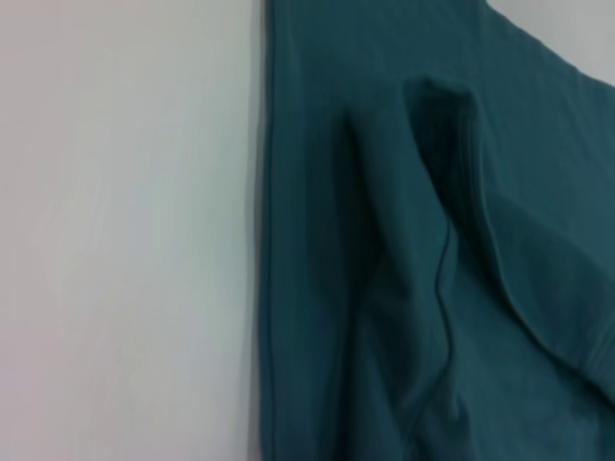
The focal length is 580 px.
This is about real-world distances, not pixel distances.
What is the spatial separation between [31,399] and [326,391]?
0.100 meters

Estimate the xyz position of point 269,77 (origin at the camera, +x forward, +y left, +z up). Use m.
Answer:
(0.270, 0.015, 0.073)

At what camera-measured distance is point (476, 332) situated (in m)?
0.279

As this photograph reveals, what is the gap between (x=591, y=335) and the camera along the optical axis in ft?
0.931

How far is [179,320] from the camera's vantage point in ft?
0.639

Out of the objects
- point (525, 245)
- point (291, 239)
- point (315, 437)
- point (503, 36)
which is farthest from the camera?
point (503, 36)

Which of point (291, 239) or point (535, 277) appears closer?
point (291, 239)

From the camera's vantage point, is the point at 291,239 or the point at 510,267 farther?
the point at 510,267

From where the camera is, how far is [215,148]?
235mm

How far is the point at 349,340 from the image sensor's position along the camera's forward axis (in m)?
0.232

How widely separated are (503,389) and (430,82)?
5.72 inches

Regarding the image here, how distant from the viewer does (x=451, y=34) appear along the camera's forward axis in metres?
0.397

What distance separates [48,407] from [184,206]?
0.082 meters

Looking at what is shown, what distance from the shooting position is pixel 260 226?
233 mm

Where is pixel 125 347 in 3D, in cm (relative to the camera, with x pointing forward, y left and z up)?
(18.0, 5.4, -3.5)

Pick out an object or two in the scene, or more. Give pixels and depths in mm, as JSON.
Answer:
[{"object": "cloth", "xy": [413, 289], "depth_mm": 234}]

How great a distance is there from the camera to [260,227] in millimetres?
233

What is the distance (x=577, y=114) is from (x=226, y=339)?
1.284 feet
